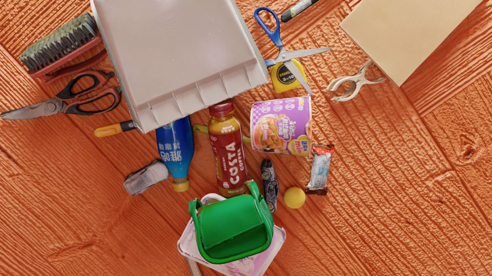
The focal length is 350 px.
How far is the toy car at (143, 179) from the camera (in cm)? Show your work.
Edges: (125, 189), (166, 165)
Actual size ≈ 8.7 cm
Size in the image = √((166 − 125)² + (189 − 165)²) = 48 px
Distance from the camera = focal length × actual size ÷ size in the image = 350 × 8.7 ÷ 48 = 63.4 cm
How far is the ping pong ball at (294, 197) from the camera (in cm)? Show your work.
Edges: (283, 197), (305, 197)
Actual size ≈ 4.1 cm
Size in the image = 305 − 283 = 22 px
Distance from the camera = focal length × actual size ÷ size in the image = 350 × 4.1 ÷ 22 = 65.2 cm
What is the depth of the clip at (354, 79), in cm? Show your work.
Edges: (325, 88), (370, 64)
Actual size ≈ 9.0 cm
Size in the image = √((370 − 325)² + (88 − 64)²) = 51 px
Distance from the camera = focal length × actual size ÷ size in the image = 350 × 9.0 ÷ 51 = 61.8 cm
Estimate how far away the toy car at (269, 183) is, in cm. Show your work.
Edges: (266, 159), (273, 212)
Actual size ≈ 10.0 cm
Size in the image = √((273 − 266)² + (212 − 159)²) = 53 px
Distance from the camera = focal length × actual size ÷ size in the image = 350 × 10.0 ÷ 53 = 66.0 cm
